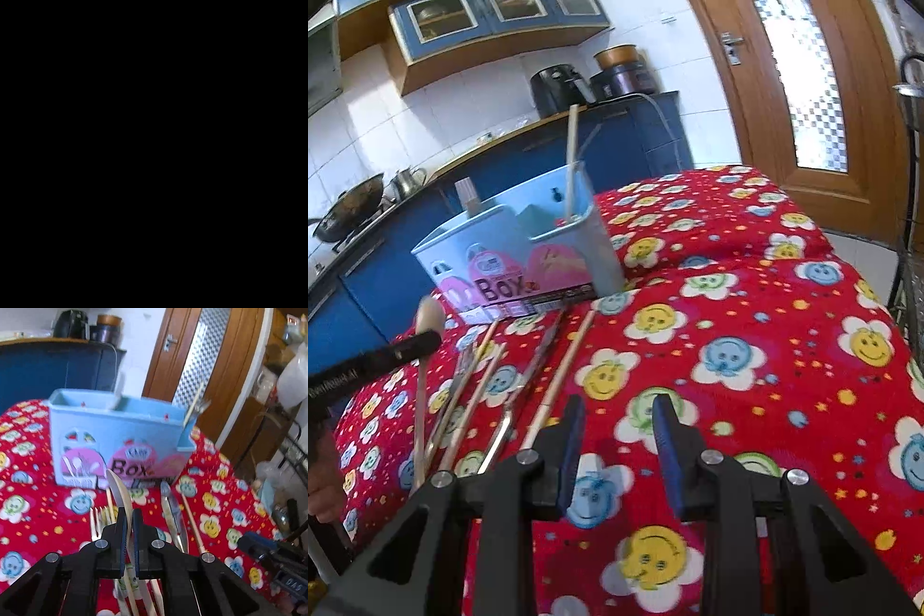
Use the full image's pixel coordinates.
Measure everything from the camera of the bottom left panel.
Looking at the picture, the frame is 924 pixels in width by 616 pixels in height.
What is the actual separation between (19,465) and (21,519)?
0.350ft

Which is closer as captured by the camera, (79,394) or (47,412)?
(79,394)

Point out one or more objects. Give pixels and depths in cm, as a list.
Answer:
- wooden door (197, 350): 115.3 cm
- pale wooden spoon (119, 490): 12.5 cm
- light blue utensil box (116, 438): 16.1 cm
- wooden fork (97, 521): 16.0 cm

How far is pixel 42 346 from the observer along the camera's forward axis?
0.45 meters

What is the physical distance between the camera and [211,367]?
121.3cm

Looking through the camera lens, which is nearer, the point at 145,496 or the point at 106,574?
the point at 106,574

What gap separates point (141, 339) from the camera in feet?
3.86

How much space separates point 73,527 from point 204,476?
10.30 inches

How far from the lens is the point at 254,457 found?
2.507 feet

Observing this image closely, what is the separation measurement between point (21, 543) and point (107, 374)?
1411 millimetres

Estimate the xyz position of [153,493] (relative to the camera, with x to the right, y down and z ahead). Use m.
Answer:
(-0.001, 0.044, 0.224)

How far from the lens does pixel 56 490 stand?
0.559 ft

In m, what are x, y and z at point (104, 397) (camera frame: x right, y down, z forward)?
(-0.061, -0.083, 0.185)

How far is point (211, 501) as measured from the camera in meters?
0.25

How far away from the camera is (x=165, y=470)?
0.728 ft

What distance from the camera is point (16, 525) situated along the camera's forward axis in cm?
11.4

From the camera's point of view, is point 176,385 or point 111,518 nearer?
point 111,518

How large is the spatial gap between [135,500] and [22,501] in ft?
0.48
